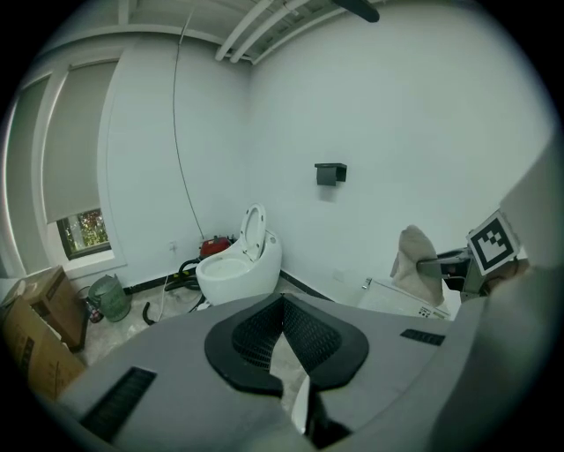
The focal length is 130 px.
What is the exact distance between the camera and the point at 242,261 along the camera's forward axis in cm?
107.5

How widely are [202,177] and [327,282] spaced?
5.207ft

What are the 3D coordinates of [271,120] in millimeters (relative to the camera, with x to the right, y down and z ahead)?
(-91, -1010, 1091)

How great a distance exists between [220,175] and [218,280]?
1.125 m

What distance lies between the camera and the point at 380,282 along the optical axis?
44.9 cm

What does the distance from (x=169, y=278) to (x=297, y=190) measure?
5.309ft

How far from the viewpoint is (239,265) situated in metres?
1.052

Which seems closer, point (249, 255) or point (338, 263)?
point (338, 263)

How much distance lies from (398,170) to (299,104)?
0.892 meters

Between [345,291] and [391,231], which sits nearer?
[391,231]

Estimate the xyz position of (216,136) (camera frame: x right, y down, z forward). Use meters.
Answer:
(-0.711, -0.965, 1.209)

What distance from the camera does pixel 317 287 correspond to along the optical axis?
1107 millimetres

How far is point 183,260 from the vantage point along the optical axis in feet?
4.180

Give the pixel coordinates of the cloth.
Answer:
(419, 264)

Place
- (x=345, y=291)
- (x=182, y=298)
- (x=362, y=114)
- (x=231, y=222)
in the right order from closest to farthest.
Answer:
(x=362, y=114) → (x=345, y=291) → (x=182, y=298) → (x=231, y=222)

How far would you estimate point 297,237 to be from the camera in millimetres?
1173

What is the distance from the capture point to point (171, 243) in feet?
3.804

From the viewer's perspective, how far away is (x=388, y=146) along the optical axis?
0.541m
